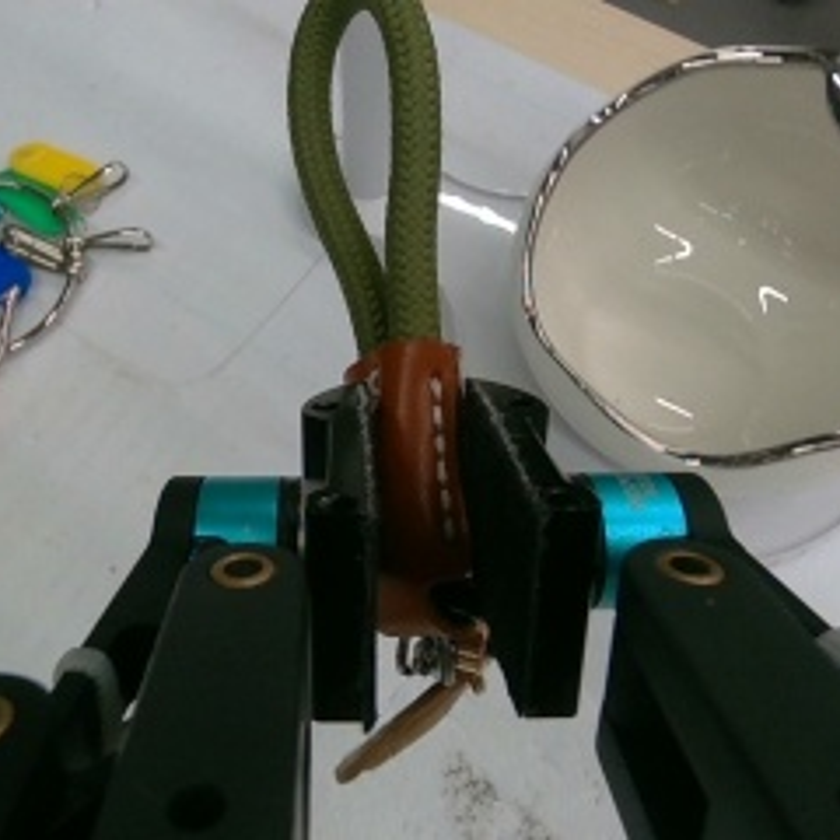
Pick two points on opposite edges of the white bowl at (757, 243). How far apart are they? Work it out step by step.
True size ≈ 12.8 cm
Opposite edges: (761, 50), (761, 484)
Apparent size = 484 - 50 = 434 px
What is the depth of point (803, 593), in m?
0.269
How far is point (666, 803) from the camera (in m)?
0.065
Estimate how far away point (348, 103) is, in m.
0.289
